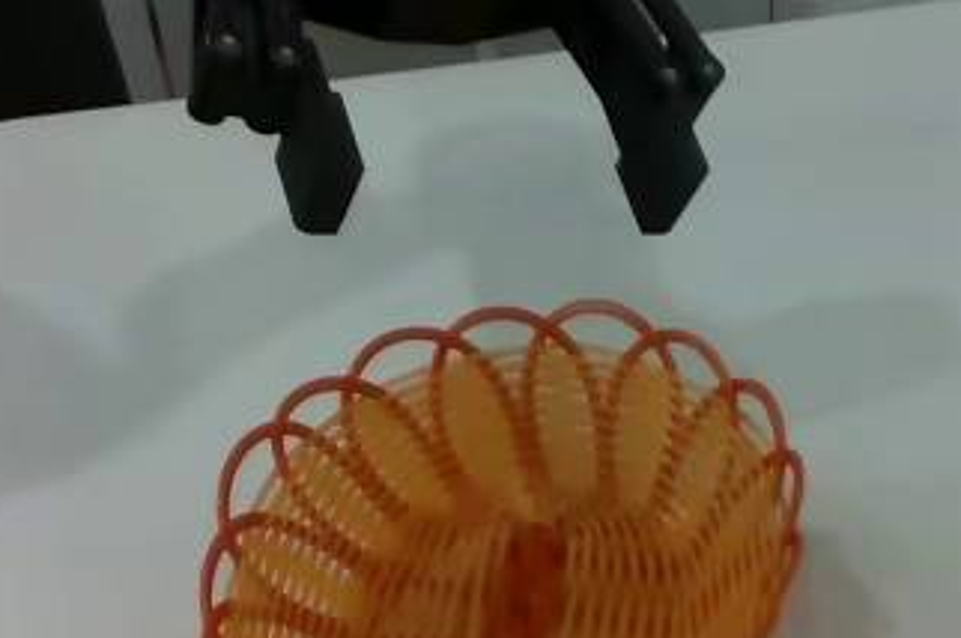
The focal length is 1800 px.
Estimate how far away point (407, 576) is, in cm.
46.5
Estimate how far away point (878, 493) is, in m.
0.51
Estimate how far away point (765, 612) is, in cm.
44.7
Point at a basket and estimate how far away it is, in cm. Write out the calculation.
Position in the image: (499, 582)
Edge pixels: (204, 582), (789, 582)
Size in the image = 789 − 204 = 585 px
Real size ≈ 15.4 cm
Distance from the camera = focal length × real size / size in the image = 1800 × 15.4 / 585 = 47.4 cm
